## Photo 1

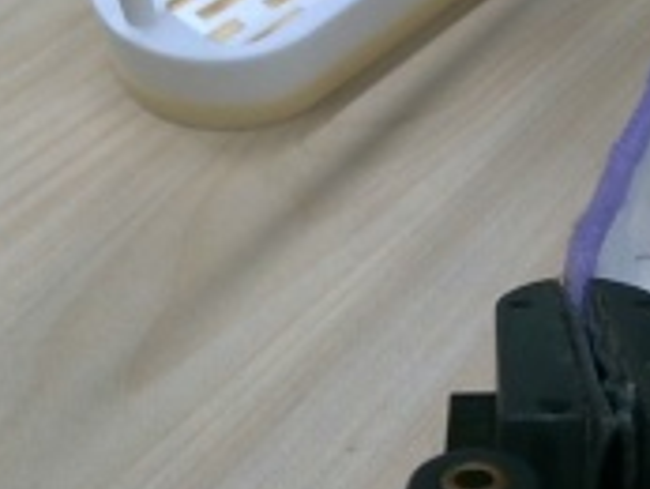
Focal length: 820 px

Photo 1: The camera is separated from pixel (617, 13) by 250mm.
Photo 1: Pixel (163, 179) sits 222mm from the camera.
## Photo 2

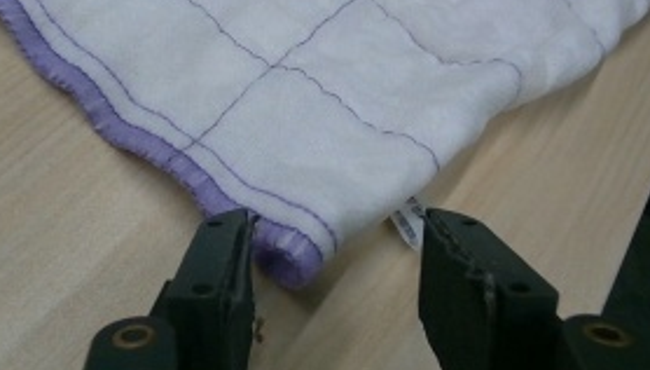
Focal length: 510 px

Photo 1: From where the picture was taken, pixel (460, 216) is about 207mm away.
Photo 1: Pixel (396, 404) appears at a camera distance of 179mm.
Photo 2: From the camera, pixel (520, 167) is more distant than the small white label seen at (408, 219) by 23mm.
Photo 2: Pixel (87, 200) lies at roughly 116mm from the camera.
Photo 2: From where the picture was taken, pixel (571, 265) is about 147mm away.
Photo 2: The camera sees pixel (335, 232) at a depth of 121mm.
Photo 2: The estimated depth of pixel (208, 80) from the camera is 140mm.
